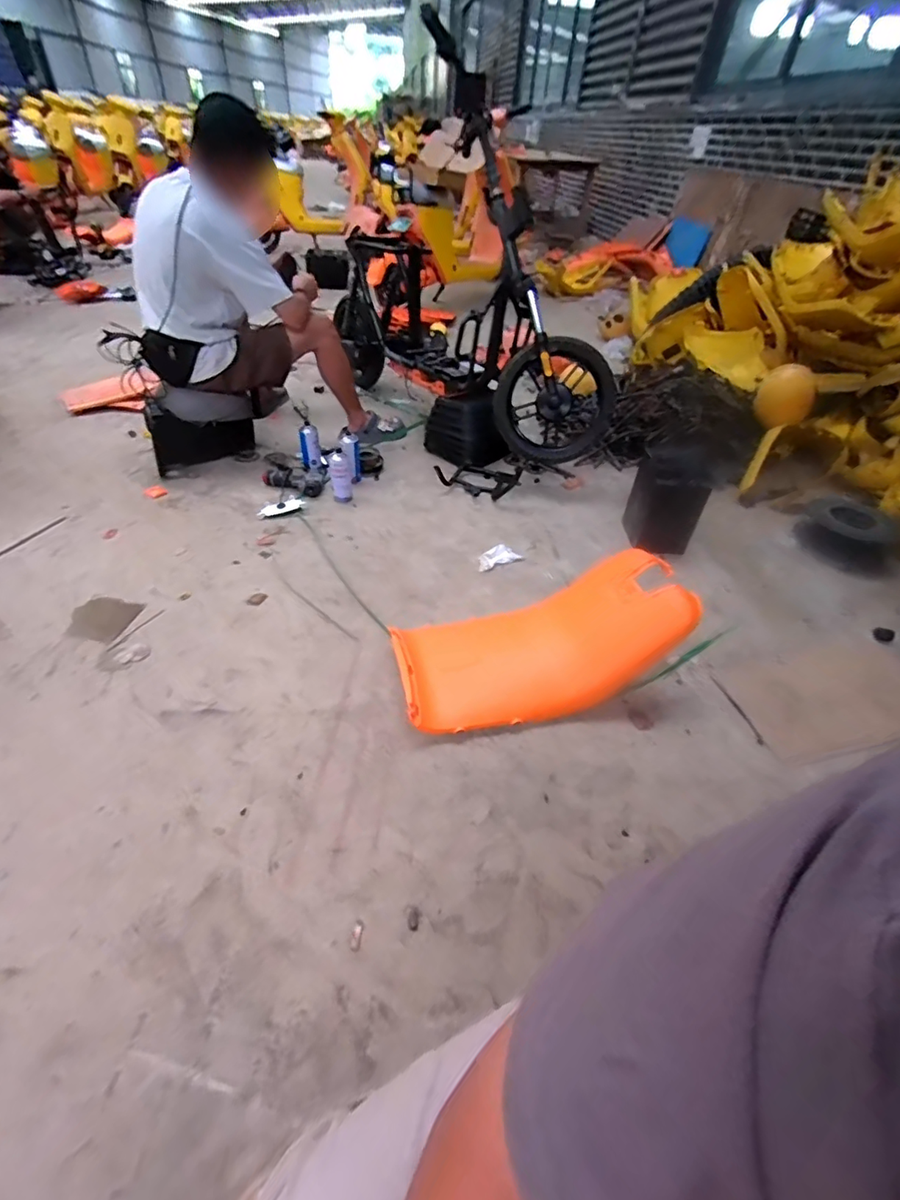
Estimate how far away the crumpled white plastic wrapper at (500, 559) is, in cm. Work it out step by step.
Endpoints: (478, 569), (522, 555)
Real size ~ 13.8 cm
Size in the image = sqrt((522 - 478)**2 + (569 - 555)**2) = 46 px
Focal length ~ 510 px
Distance = focal length * real size / size in the image = 510 * 13.8 / 46 = 153.0 cm
